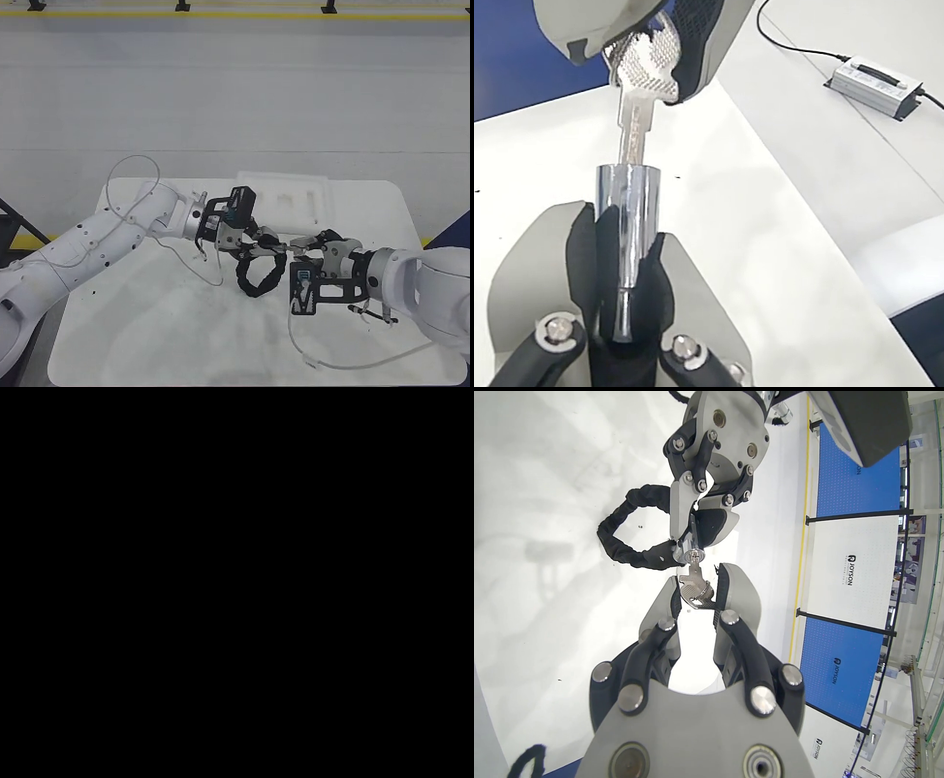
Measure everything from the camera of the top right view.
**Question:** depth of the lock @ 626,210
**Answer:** about 11.8 cm

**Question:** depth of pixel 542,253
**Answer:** about 10.0 cm

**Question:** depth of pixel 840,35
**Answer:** about 187.3 cm

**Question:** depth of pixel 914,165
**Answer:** about 139.1 cm

